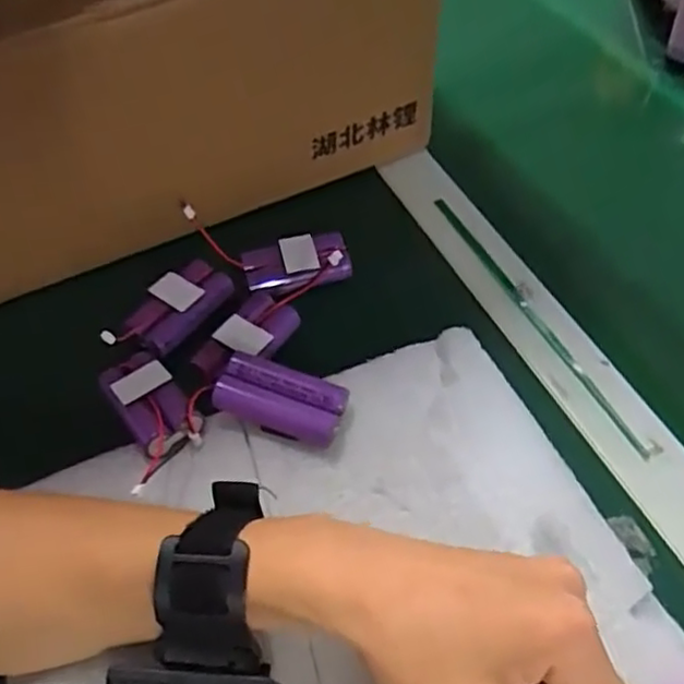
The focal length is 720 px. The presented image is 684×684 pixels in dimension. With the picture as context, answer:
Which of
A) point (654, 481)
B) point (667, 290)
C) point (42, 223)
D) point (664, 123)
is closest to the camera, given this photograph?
point (654, 481)

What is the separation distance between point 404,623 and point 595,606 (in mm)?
115

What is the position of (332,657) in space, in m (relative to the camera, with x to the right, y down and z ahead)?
(-0.005, 0.135, 0.299)

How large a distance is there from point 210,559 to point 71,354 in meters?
0.215

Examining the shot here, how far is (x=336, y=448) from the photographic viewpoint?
0.370 m

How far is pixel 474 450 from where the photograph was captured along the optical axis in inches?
14.74

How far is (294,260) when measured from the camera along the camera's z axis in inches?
17.71

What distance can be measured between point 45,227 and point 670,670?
0.401 m

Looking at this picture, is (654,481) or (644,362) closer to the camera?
(654,481)

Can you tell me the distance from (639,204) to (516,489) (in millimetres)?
424

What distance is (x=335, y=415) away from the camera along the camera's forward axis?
37.0 centimetres

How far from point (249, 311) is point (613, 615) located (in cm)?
24.4

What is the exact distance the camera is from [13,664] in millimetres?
288

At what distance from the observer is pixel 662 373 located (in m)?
0.765

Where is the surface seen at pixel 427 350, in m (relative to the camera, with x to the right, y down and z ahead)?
(0.047, 0.006, 0.413)

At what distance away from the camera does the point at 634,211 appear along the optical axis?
27.27 inches

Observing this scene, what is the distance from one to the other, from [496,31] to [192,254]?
0.418 m

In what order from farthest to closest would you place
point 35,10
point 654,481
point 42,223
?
1. point 42,223
2. point 654,481
3. point 35,10

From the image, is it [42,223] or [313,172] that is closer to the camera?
[42,223]

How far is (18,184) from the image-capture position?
1.316 feet

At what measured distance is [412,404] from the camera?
1.290 feet

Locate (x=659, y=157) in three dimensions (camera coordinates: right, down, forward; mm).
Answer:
(272, -157, 666)
